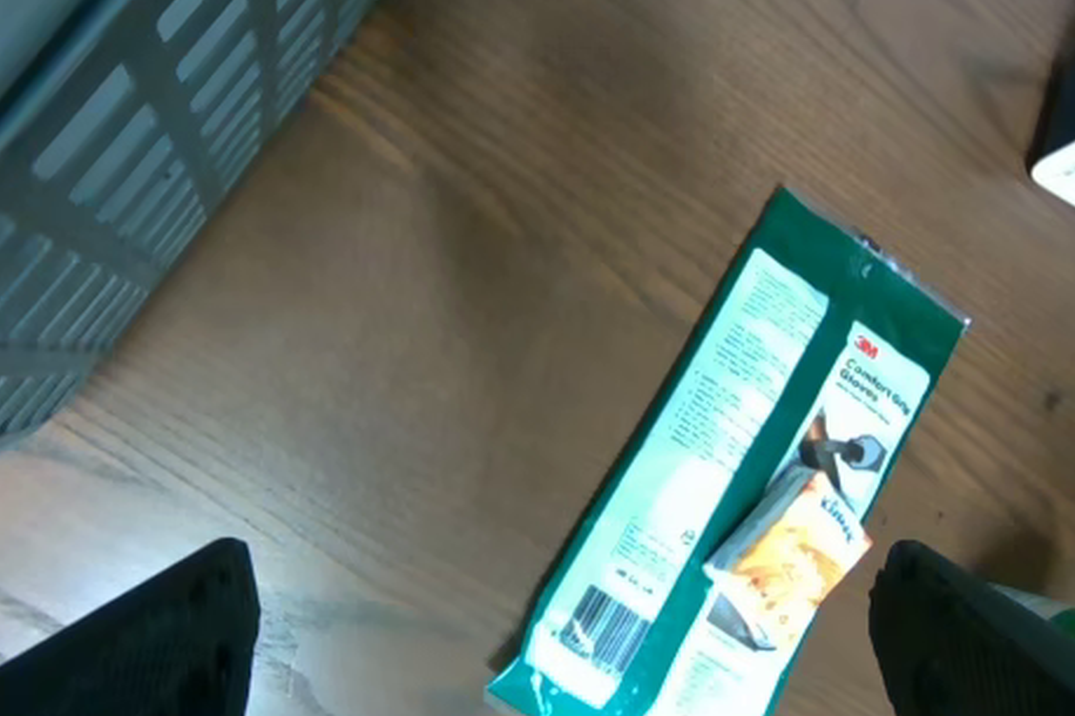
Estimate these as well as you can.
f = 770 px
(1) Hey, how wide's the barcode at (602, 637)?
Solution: About 3.7 cm
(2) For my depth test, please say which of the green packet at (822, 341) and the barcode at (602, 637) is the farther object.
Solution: The green packet
